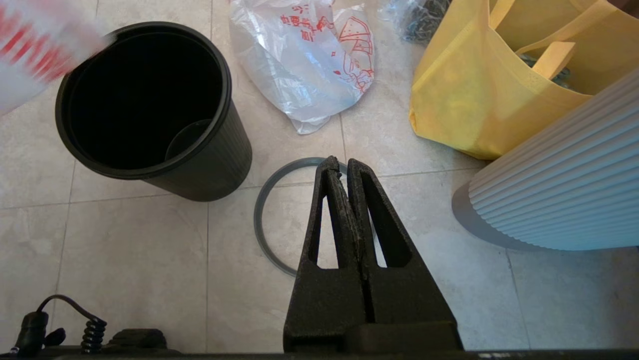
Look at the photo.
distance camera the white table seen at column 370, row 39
I can't see the white table here.
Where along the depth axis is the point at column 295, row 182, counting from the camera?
667 mm
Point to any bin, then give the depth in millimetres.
column 150, row 108, 596 mm
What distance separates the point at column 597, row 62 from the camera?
446 mm
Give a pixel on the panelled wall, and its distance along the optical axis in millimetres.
I can't spot any panelled wall.
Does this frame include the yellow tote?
yes
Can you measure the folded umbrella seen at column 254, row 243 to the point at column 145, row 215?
I can't spot any folded umbrella.
